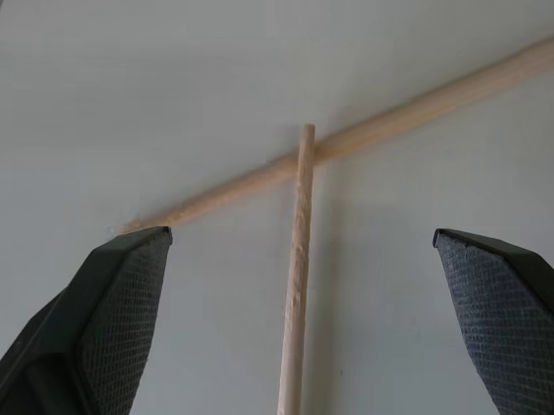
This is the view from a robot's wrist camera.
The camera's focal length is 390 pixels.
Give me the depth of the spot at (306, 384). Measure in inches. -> 4.6 inches
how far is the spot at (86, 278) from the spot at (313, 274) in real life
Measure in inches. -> 2.9 inches
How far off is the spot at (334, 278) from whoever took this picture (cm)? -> 12.3 centimetres
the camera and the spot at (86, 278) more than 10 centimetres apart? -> no
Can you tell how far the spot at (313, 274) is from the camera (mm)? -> 124 millimetres
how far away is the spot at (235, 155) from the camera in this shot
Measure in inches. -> 5.3 inches
